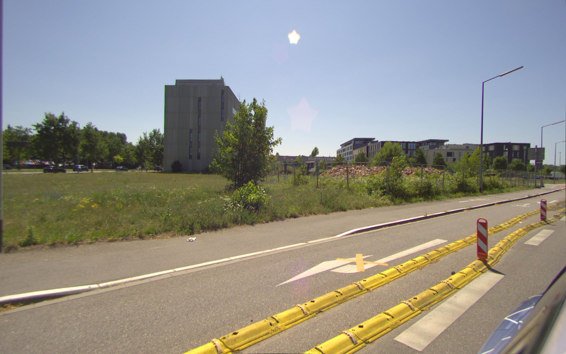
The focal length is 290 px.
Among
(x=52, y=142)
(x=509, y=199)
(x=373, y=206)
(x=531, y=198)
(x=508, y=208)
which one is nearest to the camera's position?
(x=373, y=206)

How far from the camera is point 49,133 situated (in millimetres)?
51792

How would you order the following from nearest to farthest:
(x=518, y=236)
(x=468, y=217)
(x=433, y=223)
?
(x=518, y=236)
(x=433, y=223)
(x=468, y=217)

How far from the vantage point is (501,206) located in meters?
14.4

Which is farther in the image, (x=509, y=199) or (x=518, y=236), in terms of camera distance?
(x=509, y=199)

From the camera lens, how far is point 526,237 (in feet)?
23.4

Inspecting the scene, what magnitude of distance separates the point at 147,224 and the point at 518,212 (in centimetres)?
1406

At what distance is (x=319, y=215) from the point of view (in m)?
9.73

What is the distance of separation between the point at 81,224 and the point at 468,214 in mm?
12545

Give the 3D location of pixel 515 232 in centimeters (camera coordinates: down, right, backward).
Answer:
(139, 585, -726)

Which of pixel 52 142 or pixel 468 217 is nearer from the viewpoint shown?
pixel 468 217

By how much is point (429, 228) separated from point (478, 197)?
1317 centimetres

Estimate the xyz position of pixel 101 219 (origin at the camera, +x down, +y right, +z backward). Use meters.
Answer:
(1.06, -4.25, -7.00)

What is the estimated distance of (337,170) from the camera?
130 ft

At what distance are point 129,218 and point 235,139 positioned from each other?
8493 mm

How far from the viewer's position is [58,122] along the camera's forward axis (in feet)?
166

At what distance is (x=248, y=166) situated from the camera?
16.8 m

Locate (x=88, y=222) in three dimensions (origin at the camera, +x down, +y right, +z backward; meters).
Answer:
(1.10, -4.45, -6.84)

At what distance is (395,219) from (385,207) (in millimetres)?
2912

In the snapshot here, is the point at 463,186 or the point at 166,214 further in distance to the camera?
the point at 463,186

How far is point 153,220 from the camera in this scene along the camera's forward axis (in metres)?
7.21

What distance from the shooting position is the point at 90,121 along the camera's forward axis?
61016 millimetres

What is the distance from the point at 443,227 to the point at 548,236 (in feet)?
7.44
